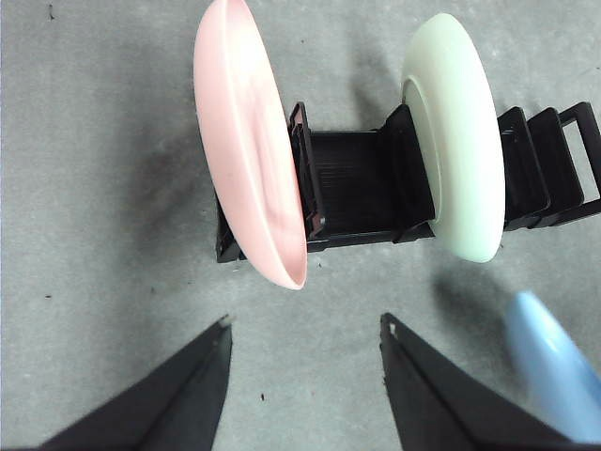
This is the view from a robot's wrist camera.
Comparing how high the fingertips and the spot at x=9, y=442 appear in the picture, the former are higher.
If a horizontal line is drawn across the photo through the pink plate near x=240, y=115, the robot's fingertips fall below it.
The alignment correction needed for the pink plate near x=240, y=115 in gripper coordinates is 0.034 m to the left and 0.049 m up.
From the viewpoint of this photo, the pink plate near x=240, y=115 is 0.208 m away.
